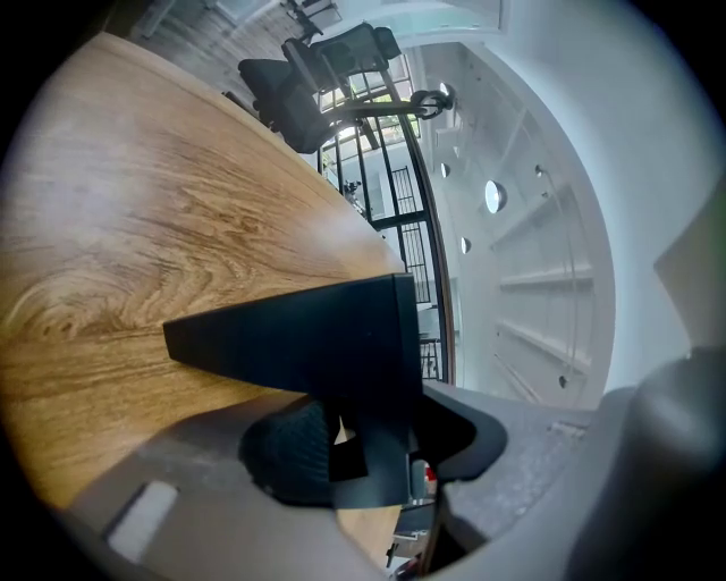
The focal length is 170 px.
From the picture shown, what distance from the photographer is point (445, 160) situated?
14.793 feet

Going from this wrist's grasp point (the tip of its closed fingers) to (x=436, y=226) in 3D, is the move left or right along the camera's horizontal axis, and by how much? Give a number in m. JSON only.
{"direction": "right", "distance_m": 0.391}

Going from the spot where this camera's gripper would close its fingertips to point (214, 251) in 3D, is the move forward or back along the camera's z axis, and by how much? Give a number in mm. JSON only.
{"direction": "back", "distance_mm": 26}

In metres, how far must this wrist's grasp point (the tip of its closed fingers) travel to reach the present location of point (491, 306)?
6.42

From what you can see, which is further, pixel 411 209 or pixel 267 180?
pixel 411 209

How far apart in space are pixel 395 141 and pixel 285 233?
7.13 metres

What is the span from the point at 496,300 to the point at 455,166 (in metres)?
4.57

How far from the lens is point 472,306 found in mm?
5430

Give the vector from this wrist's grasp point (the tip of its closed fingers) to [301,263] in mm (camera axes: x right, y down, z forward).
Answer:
(-73, -84, 53)

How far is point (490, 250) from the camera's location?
4.75 meters

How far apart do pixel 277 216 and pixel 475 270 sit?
6340 mm

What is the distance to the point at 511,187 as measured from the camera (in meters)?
2.97

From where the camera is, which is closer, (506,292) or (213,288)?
(213,288)

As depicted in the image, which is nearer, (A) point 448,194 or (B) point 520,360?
(B) point 520,360

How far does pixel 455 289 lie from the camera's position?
224.89 inches

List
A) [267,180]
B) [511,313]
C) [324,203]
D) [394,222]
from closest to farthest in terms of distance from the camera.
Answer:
1. [267,180]
2. [324,203]
3. [394,222]
4. [511,313]

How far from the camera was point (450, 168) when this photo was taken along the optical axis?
4.59 m

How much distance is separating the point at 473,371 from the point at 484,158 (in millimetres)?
6937

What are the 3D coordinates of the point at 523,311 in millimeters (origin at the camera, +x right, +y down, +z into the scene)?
(4270, 466, 3704)

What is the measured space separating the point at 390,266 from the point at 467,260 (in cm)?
591.7

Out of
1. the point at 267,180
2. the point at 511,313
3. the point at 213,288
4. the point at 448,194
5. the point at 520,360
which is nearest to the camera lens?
the point at 213,288

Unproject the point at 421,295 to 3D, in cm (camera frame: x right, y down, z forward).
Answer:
(197.5, 4.5, 602.9)

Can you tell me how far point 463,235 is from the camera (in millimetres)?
5243

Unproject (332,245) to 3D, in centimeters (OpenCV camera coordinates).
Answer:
(-4.6, -6.7, 22.6)

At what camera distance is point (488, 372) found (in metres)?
5.13

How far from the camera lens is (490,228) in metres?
4.59

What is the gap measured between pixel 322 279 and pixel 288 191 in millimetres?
103
